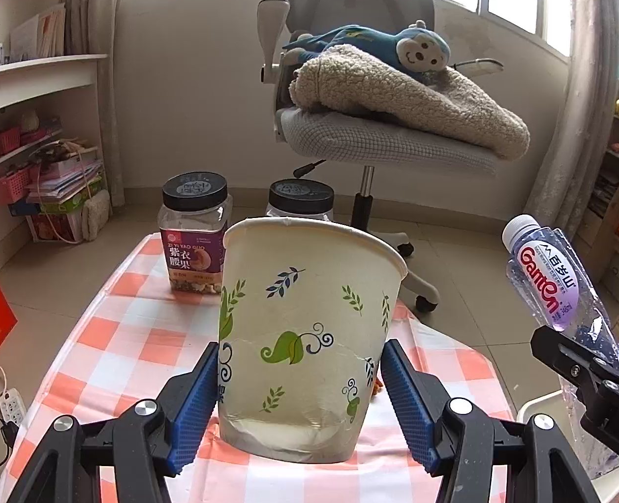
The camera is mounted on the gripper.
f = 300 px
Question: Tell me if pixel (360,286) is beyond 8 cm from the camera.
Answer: yes

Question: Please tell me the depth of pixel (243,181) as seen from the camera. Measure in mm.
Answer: 1282 mm or so.

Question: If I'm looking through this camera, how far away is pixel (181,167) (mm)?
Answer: Roughly 1222 mm from the viewpoint.

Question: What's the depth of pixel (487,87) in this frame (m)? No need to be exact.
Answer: Depth: 1.05 m.

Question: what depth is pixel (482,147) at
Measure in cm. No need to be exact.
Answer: Roughly 54 cm from the viewpoint.

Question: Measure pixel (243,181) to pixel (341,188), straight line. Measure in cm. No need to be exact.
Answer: 43 cm or so.

